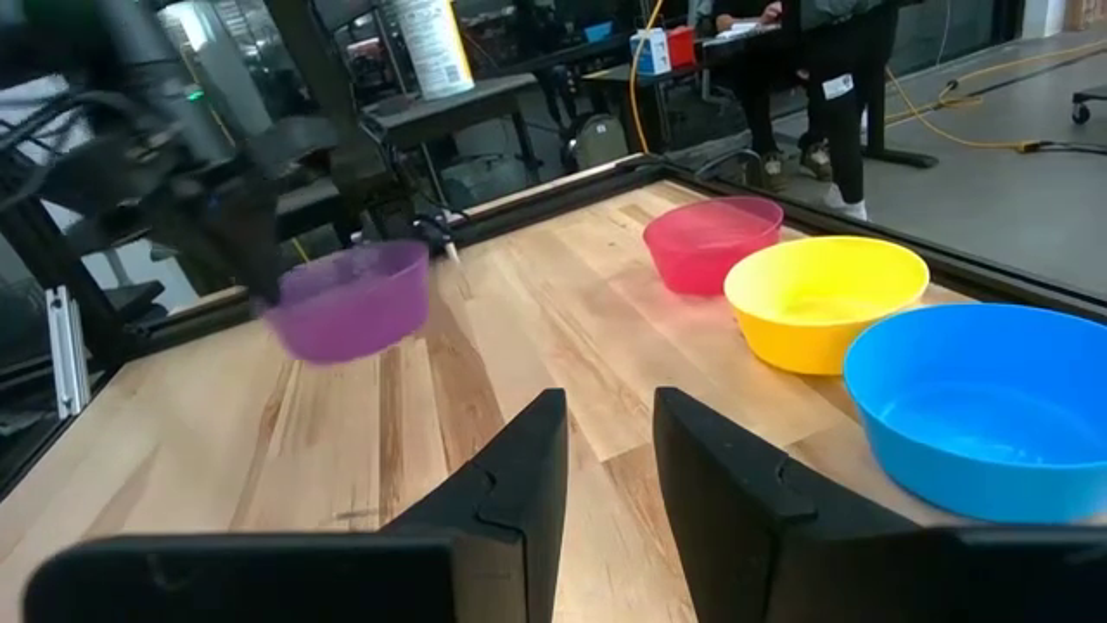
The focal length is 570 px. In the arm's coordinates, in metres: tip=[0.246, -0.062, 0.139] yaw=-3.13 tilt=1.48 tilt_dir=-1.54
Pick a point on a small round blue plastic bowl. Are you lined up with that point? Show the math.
Small round blue plastic bowl: at (974, 378)
Where the gripper would land if lowered straight down: below the image
Gap right in the image: about 0.181 m
Gap up in the image: about 0.169 m
Image right, in the arm's axes = (cos(yaw), sin(yaw)) = (cos(-3.13), sin(-3.13)) = (-1.000, -0.012)
Image up, in the arm's axes = (-sin(yaw), cos(yaw)) = (0.012, -1.000)
Move = gap right * image right + gap up * image up = 0.181 * (-1.000, -0.012) + 0.169 * (0.012, -1.000) = (-0.179, -0.171) m
Target = tip + move = (0.246, -0.062) + (-0.179, -0.171) = (0.067, -0.233) m
Distance to move = sqrt((-0.179)^2 + (-0.171)^2) = 0.248 m
Lined up (within 0.02 m)? 0.248 >= 0.02, so no
